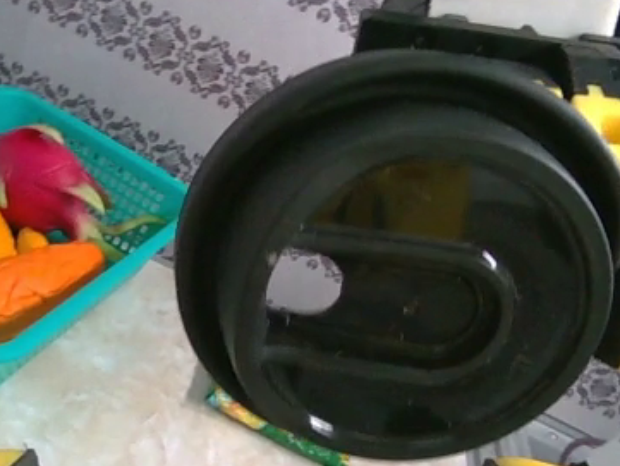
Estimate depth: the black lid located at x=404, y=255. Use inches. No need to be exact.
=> 5 in.
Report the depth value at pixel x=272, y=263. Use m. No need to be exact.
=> Its depth is about 0.12 m.
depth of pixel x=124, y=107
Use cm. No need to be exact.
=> About 78 cm from the camera.
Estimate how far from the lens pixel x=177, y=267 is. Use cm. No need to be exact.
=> Close to 13 cm.
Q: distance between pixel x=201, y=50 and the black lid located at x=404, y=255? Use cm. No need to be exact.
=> I get 66 cm.
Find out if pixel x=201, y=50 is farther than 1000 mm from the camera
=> No
